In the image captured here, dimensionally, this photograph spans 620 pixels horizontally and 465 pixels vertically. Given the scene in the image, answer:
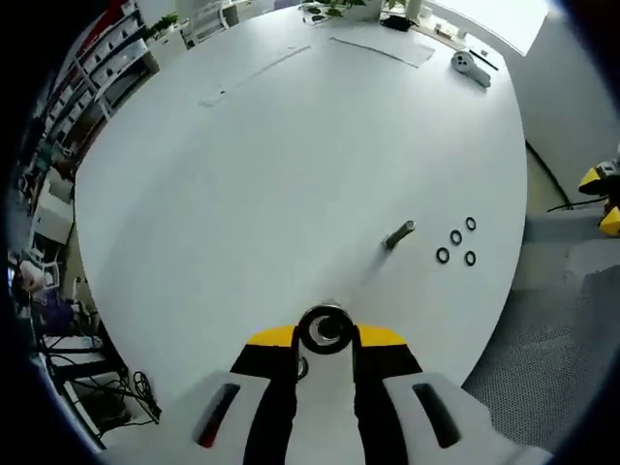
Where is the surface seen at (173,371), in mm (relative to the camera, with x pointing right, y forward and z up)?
(-195, 168, -181)

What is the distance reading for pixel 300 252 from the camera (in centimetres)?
21.1

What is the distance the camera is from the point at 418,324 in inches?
7.40

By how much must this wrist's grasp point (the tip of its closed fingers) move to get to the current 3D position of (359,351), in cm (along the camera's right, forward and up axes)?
(2.0, -4.5, -0.2)

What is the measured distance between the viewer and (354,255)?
0.210 meters

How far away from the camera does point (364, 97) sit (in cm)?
28.1

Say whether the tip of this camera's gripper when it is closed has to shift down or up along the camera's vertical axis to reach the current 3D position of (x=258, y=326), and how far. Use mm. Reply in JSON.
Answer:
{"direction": "down", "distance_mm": 46}

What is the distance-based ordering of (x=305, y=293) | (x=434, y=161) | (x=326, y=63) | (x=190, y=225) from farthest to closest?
1. (x=326, y=63)
2. (x=434, y=161)
3. (x=190, y=225)
4. (x=305, y=293)

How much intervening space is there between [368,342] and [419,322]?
0.141 metres

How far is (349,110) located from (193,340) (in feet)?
1.247

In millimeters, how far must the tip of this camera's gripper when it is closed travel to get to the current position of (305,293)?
77

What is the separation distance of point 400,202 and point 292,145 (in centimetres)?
15.6

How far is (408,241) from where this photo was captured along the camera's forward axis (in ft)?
0.699

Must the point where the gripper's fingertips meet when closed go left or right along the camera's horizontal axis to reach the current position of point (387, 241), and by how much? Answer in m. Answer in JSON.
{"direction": "right", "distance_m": 0.072}

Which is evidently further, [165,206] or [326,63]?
[326,63]

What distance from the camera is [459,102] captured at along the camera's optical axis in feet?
0.965

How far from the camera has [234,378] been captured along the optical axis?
0.061 meters

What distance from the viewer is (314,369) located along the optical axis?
178 mm

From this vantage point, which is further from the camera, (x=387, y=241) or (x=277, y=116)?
(x=277, y=116)

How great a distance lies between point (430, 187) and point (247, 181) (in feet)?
0.763

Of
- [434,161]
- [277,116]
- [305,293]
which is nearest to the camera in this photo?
[305,293]

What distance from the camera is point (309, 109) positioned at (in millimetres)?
270

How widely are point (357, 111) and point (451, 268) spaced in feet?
0.842

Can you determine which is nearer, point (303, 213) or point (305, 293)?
point (305, 293)

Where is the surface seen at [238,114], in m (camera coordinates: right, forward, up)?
(-0.136, 0.273, 0.196)

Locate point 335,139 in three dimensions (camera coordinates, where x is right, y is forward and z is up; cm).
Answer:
(1.8, 25.2, 12.6)

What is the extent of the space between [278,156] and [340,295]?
18.4cm
